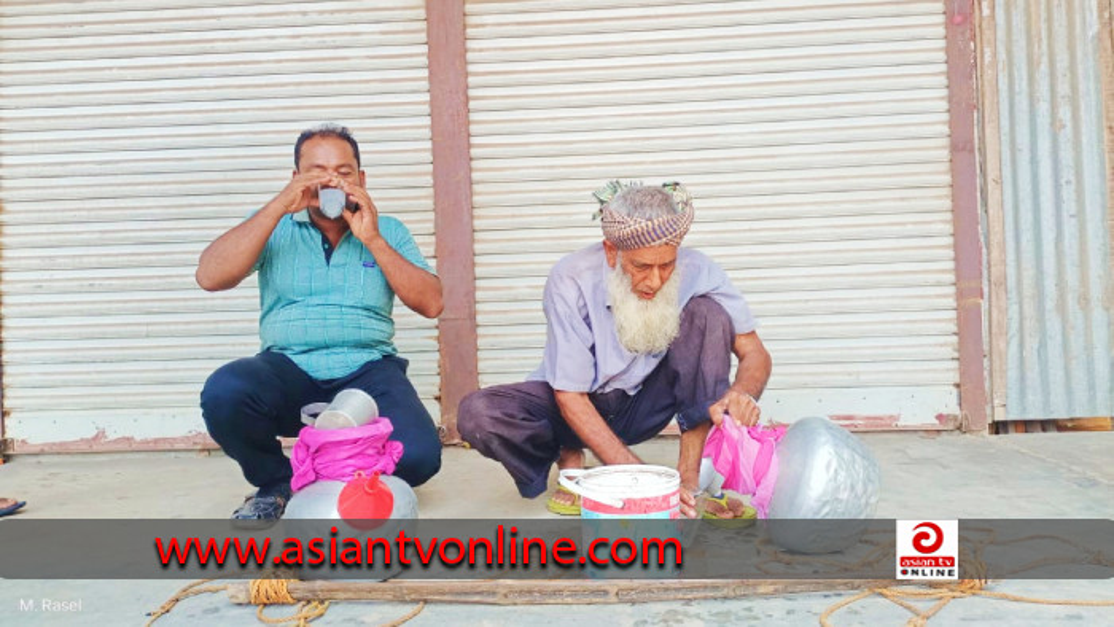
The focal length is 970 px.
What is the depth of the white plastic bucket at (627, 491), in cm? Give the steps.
Opposite edges: (558, 482), (680, 482)
True span: about 29.0 cm
Span in pixels = 680 - 558 = 122 px
Depth = focal length * true span / span in pixels = 970 * 29.0 / 122 = 230.6 cm
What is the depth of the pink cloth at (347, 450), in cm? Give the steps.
Opposite edges: (290, 463), (401, 443)
True span: about 30.2 cm
Span in pixels = sqrt((401 - 290)^2 + (463 - 443)^2) = 113 px
Depth = focal length * true span / span in pixels = 970 * 30.2 / 113 = 259.2 cm
